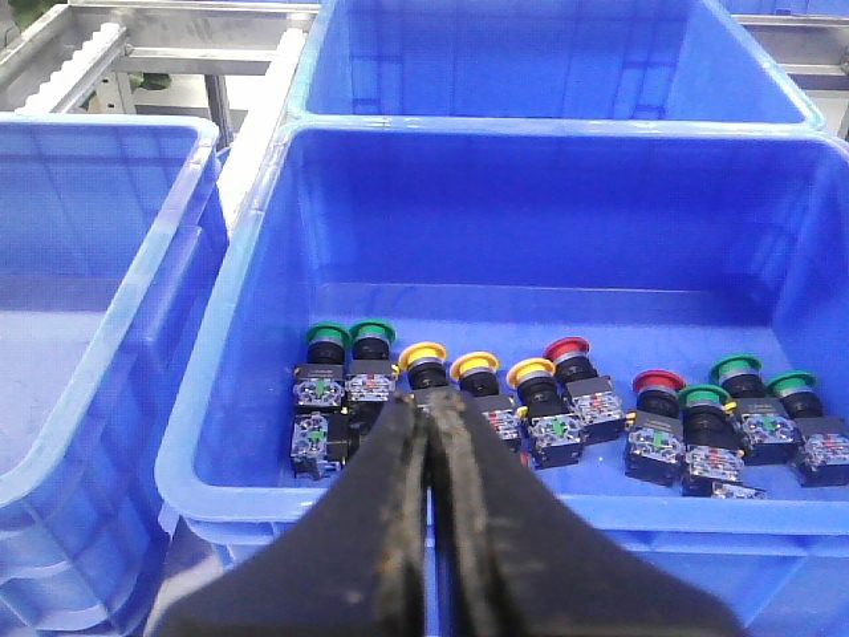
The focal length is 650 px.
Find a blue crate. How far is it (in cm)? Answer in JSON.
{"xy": [653, 60], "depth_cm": 77.7}
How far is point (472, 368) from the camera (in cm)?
49.3
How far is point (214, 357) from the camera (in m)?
0.321
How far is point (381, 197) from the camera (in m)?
0.531
